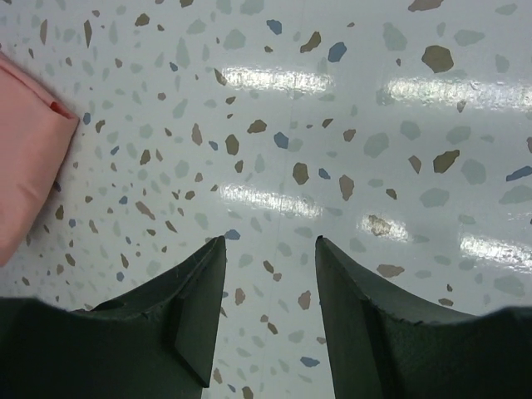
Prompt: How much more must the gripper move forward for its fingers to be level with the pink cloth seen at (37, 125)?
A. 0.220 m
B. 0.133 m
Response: A

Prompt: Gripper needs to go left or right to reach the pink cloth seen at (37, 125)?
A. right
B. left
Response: B

